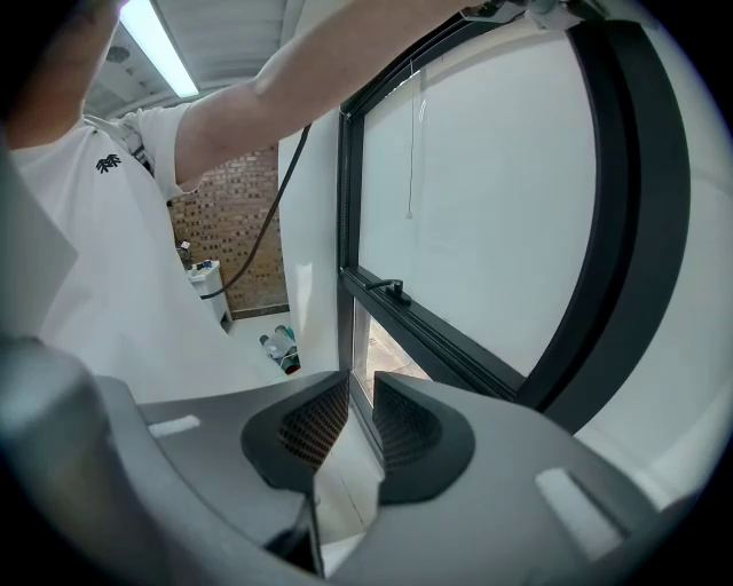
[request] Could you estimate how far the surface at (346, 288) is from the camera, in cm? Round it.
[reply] ~81 cm.
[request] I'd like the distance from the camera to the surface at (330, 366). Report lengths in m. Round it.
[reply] ~1.05 m.
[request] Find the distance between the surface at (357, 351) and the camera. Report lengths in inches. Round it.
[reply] ~41 in.
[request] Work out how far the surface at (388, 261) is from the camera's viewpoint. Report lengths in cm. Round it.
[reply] ~54 cm.
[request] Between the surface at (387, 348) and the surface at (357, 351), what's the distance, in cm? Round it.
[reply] ~62 cm.
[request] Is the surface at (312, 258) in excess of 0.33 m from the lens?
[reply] Yep.
